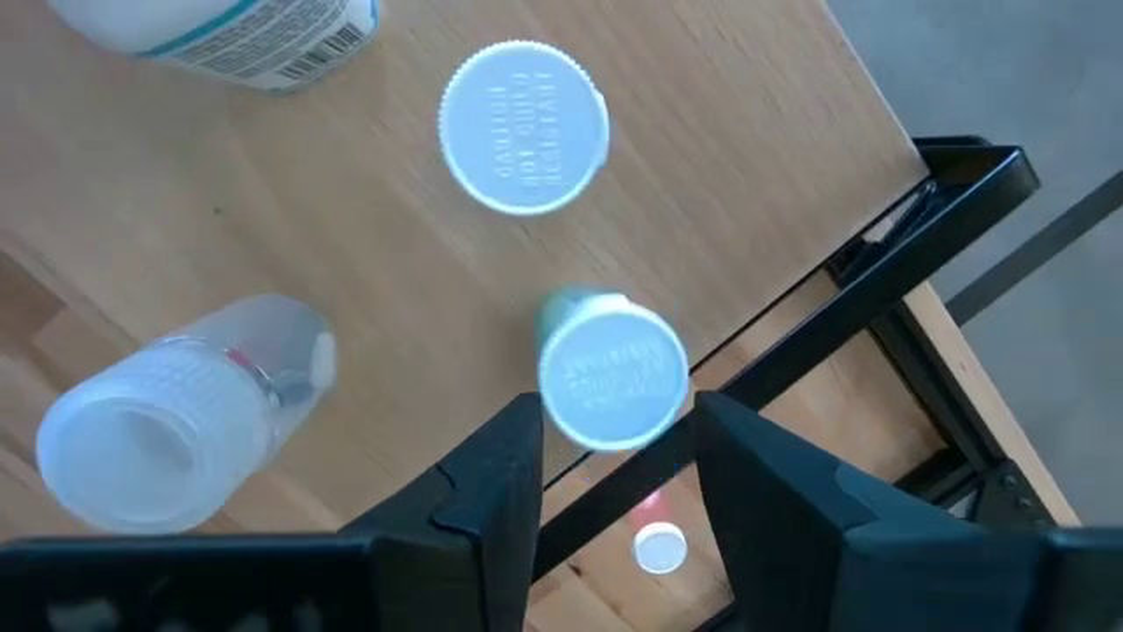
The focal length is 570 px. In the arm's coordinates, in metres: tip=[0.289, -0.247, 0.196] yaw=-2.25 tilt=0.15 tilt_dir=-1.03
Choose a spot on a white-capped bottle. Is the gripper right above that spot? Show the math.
White-capped bottle: pixel (522, 127)
Going straight down, the gripper lands at: (627, 415)
Gap right in the picture ≈ -0.019 m
Gap up in the picture ≈ 0.052 m
Picture right, in the arm's axes = (cos(yaw), sin(yaw)) = (cos(-2.25), sin(-2.25)) = (-0.628, -0.778)
Picture up, in the arm's axes = (-sin(yaw), cos(yaw)) = (0.778, -0.628)
Move = gap right · picture right + gap up · picture up = -0.019 · (-0.628, -0.778) + 0.052 · (0.778, -0.628) = (0.052, -0.018) m
Target = tip + move = (0.289, -0.247) + (0.052, -0.018) = (0.341, -0.265) m
Length of the move = √(0.052² + (-0.018)²) = 0.055 m
Lined up (within 0.02 m)? 0.055 ≥ 0.02, so no
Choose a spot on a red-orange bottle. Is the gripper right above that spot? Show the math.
Red-orange bottle: pixel (662, 548)
Going straight down, the gripper lands at: (627, 415)
Gap right in the picture ≈ 0.044 m
Gap up in the picture ≈ -0.136 m
Picture right, in the arm's axes = (cos(yaw), sin(yaw)) = (cos(-2.25), sin(-2.25)) = (-0.628, -0.778)
Picture up, in the arm's axes = (-sin(yaw), cos(yaw)) = (0.778, -0.628)
Move = gap right · picture right + gap up · picture up = 0.044 · (-0.628, -0.778) + (-0.136) · (0.778, -0.628) = (-0.133, 0.051) m
Target = tip + move = (0.289, -0.247) + (-0.133, 0.051) = (0.156, -0.196) m
Length of the move = √((-0.133)² + 0.051²) = 0.142 m
Lined up (within 0.02 m)? 0.142 ≥ 0.02, so no
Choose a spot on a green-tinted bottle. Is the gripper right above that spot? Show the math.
Green-tinted bottle: pixel (613, 373)
Going straight down, the gripper lands at: (627, 415)
Gap right in the picture ≈ -0.004 m
Gap up in the picture ≈ 0.011 m
Picture right, in the arm's axes = (cos(yaw), sin(yaw)) = (cos(-2.25), sin(-2.25)) = (-0.628, -0.778)
Picture up, in the arm's axes = (-sin(yaw), cos(yaw)) = (0.778, -0.628)
Move = gap right · picture right + gap up · picture up = -0.004 · (-0.628, -0.778) + 0.011 · (0.778, -0.628) = (0.011, -0.004) m
Target = tip + move = (0.289, -0.247) + (0.011, -0.004) = (0.300, -0.251) m
Length of the move = √(0.011² + (-0.004)²) = 0.012 m
Lined up (within 0.02 m)? 0.012 < 0.02, so yes
